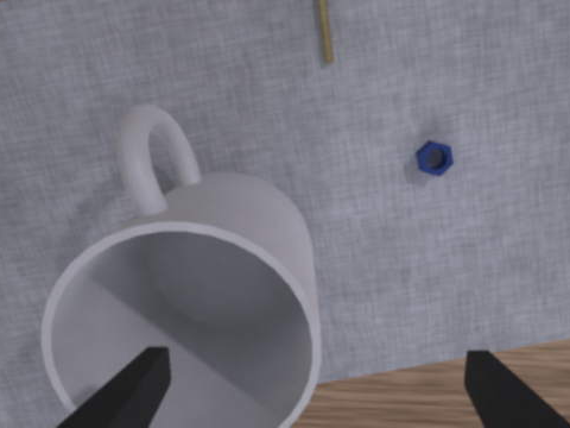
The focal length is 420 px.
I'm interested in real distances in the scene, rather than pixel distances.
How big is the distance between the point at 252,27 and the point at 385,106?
7.6 centimetres

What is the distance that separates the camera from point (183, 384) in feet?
0.619

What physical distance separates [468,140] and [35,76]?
220 mm

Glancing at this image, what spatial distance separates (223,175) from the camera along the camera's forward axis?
0.689 feet

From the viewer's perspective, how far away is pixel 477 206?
22.1 cm

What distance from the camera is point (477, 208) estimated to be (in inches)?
8.71

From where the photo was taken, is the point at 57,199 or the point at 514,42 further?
the point at 57,199

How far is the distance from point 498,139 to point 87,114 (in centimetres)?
21.1

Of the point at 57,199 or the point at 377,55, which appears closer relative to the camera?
the point at 377,55

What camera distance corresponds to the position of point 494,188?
0.218 metres

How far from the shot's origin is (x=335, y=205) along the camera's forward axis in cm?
22.3

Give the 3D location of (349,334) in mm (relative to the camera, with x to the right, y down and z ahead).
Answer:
(38, 71, 243)

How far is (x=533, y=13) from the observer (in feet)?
0.641

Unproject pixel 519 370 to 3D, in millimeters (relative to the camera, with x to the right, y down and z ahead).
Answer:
(144, 96, 247)

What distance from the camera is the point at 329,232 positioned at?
227mm

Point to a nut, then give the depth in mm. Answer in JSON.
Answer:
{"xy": [442, 164], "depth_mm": 211}

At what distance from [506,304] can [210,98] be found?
20.2 cm

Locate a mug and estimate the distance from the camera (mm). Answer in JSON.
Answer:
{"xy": [192, 294], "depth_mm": 234}
